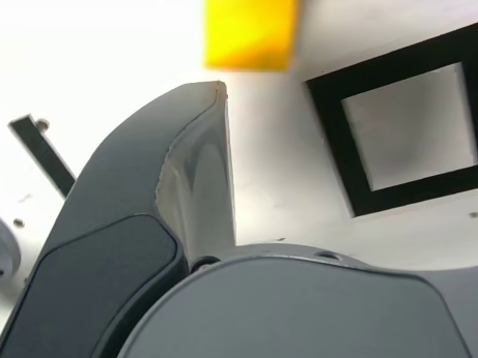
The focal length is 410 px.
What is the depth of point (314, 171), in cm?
25.9
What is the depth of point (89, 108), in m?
0.256
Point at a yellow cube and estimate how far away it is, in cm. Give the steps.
Location: (250, 3)
Opposite edges: (205, 19), (295, 20)
Apparent span = √((295 - 205)² + (20 - 19)²) = 90 px
Physical span ≈ 3.9 cm
Depth = focal length · physical span / apparent span = 410 · 3.9 / 90 = 17.8 cm
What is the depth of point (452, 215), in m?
0.262
